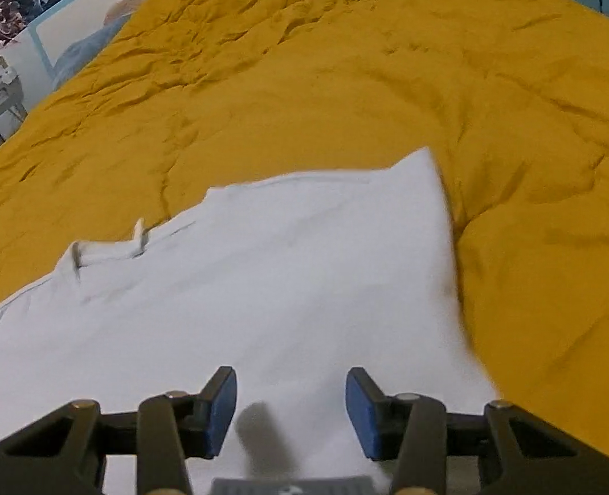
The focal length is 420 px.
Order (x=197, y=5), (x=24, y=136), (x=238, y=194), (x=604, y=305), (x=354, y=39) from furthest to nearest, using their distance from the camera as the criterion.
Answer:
1. (x=197, y=5)
2. (x=24, y=136)
3. (x=354, y=39)
4. (x=238, y=194)
5. (x=604, y=305)

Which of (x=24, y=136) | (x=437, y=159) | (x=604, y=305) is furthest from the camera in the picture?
(x=24, y=136)

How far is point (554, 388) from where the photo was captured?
0.457 feet

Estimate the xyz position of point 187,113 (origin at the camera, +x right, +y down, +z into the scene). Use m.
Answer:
(-0.172, -0.201, 0.595)

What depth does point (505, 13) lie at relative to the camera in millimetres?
522

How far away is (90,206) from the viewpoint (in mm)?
486

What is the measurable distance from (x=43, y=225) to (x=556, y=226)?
0.591 meters

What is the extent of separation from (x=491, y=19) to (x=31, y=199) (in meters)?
0.817

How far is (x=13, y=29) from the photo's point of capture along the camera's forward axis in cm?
153.5

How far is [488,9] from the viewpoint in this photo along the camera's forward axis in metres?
0.554

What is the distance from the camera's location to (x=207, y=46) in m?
1.077

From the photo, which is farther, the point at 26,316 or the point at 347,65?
the point at 347,65

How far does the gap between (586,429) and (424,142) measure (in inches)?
9.15

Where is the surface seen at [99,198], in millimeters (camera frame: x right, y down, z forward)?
(-255, -65, 488)

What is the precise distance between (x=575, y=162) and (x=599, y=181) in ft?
0.072

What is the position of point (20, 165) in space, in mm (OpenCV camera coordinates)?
(-720, -222, 898)

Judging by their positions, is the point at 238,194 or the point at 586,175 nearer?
the point at 586,175

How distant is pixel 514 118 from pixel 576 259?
0.152 metres

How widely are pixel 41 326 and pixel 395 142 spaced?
340mm

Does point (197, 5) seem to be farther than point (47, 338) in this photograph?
Yes

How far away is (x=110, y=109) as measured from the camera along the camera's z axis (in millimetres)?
949

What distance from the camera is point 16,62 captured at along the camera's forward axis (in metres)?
1.644

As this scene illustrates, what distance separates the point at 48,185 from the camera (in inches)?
26.24
